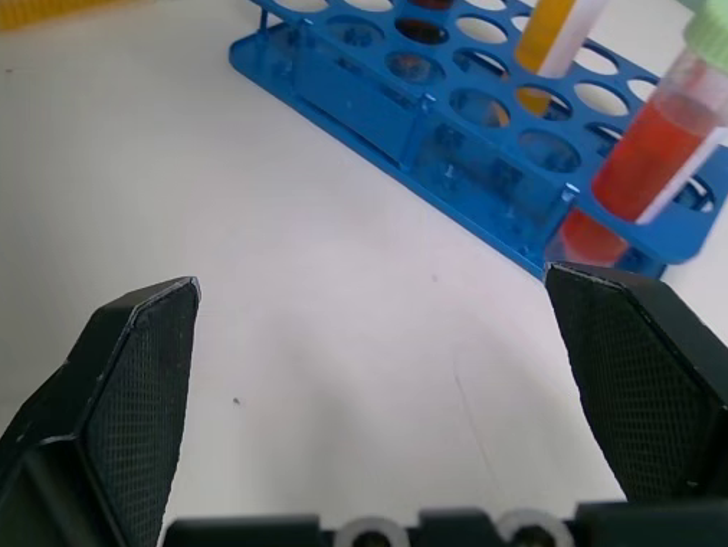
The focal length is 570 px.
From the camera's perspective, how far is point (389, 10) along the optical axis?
11.29 inches

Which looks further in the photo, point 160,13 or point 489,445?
point 160,13

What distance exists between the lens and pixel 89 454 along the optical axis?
2.33 inches

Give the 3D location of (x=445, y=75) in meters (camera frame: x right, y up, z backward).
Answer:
(0.037, 0.090, -0.264)

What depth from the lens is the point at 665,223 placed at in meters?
0.233

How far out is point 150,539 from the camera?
72 millimetres

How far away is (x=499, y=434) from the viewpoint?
0.661 feet

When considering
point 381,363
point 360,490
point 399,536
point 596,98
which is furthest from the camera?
point 596,98

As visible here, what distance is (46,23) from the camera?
0.932 ft

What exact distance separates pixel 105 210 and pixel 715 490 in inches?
8.47

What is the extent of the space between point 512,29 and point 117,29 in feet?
0.685

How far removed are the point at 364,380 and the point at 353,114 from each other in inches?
5.26

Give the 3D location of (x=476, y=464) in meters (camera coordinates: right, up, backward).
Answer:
(0.038, -0.064, -0.192)

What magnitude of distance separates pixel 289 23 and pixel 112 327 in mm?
228

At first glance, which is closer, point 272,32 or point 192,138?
point 192,138

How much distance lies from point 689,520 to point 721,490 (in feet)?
0.064

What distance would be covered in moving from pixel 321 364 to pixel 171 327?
0.385 feet

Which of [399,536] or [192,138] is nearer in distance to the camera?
[399,536]

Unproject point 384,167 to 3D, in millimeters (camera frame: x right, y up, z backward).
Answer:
(10, 51, -277)

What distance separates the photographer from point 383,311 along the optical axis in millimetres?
223

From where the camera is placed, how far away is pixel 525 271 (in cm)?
25.9

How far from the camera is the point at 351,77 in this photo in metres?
0.262

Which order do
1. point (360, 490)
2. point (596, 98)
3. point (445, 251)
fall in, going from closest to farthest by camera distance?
1. point (360, 490)
2. point (445, 251)
3. point (596, 98)
